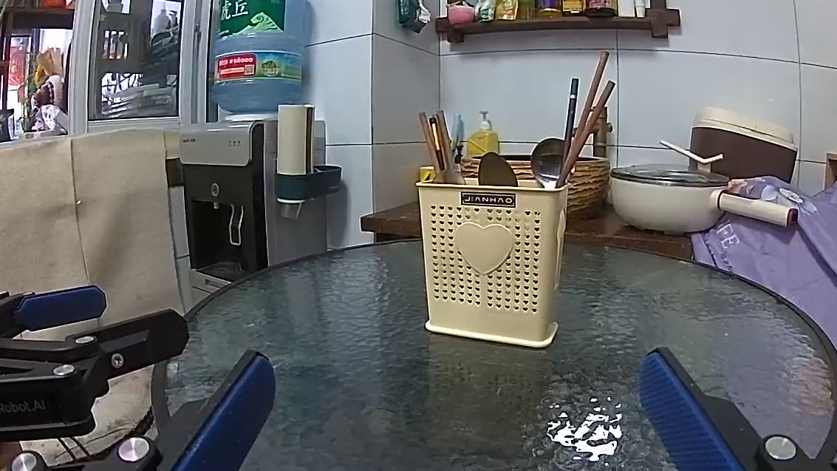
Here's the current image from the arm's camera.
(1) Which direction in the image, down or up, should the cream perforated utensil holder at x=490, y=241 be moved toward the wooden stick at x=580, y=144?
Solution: up
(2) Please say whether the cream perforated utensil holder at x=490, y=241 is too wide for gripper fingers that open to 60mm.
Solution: yes
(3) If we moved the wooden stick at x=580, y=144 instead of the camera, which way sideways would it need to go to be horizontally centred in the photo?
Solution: left
